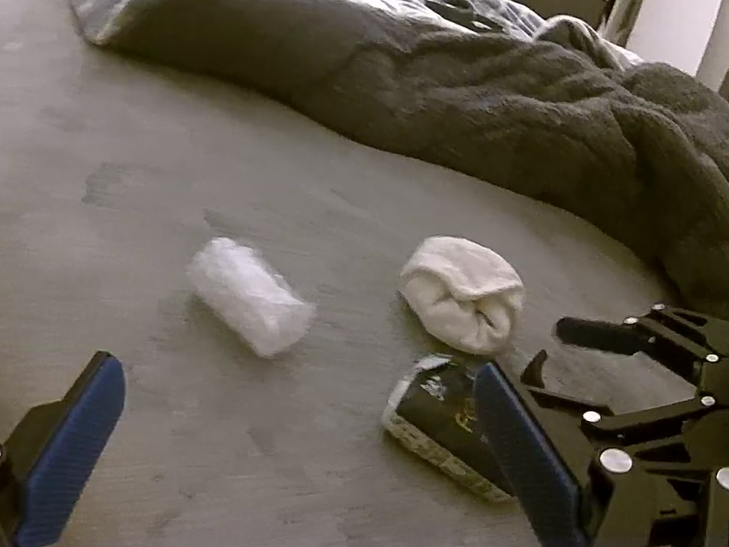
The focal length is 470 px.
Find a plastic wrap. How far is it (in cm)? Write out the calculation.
Location: (250, 294)
Edges: (201, 250), (298, 342)
Apparent size = √((298 - 201)² + (342 - 250)²) = 134 px
True size ≈ 6.5 cm
Depth = focal length · true size / apparent size = 470 · 6.5 / 134 = 22.8 cm
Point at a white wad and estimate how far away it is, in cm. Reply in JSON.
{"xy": [461, 289], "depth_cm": 24.0}
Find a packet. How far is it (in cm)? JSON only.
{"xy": [433, 420], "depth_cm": 18.6}
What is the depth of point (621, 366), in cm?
25.5
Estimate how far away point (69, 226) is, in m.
0.265
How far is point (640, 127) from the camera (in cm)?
33.8
